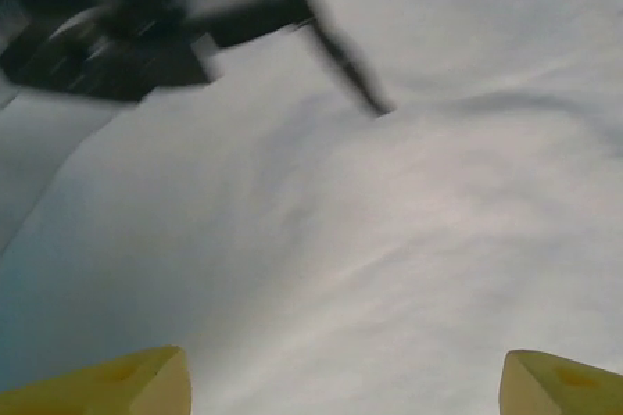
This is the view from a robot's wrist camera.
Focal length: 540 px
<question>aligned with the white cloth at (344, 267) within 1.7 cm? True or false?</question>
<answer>False.</answer>
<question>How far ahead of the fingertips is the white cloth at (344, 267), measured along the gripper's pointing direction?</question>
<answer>70 mm.</answer>
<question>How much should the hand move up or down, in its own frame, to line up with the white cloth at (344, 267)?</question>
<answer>Down by 28 mm.</answer>
